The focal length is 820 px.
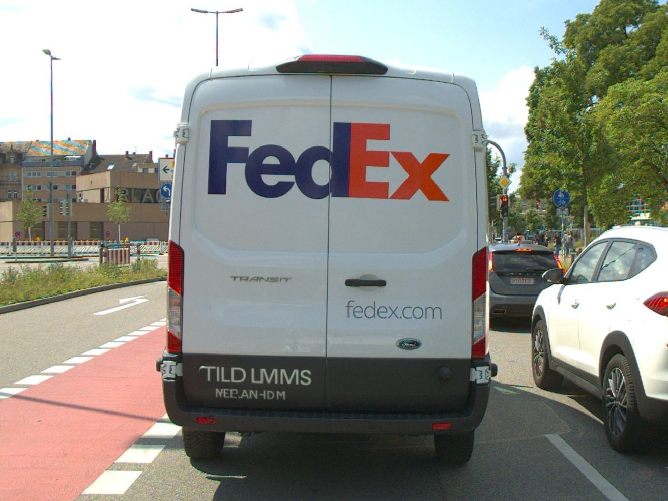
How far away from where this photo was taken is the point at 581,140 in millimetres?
19762

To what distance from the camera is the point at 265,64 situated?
4903 mm

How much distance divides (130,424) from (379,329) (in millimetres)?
2998

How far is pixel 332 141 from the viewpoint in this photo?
479 cm

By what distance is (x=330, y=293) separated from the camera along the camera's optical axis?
4.73m

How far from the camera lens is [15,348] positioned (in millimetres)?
11253

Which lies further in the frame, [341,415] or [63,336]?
[63,336]

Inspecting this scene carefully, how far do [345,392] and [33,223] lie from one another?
69666 mm

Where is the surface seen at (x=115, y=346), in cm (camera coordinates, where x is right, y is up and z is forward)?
(-304, -127, 1153)

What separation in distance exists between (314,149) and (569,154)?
52.1 feet

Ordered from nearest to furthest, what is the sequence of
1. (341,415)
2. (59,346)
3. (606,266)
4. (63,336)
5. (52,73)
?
1. (341,415)
2. (606,266)
3. (59,346)
4. (63,336)
5. (52,73)

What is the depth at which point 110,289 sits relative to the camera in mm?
22209

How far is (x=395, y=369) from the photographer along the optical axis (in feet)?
15.3

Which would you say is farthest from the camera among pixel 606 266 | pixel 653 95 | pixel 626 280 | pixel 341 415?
pixel 653 95

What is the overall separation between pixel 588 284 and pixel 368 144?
11.9ft

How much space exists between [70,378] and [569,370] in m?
5.20

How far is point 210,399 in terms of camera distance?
4773mm

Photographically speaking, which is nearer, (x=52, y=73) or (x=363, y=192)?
(x=363, y=192)

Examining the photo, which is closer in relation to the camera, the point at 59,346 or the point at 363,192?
the point at 363,192

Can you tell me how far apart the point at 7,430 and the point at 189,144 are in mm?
3077

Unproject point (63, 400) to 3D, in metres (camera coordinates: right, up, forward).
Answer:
(-2.55, -1.34, 7.83)

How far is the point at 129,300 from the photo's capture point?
1927cm

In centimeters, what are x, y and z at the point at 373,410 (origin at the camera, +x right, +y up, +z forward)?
(23, -87, 471)
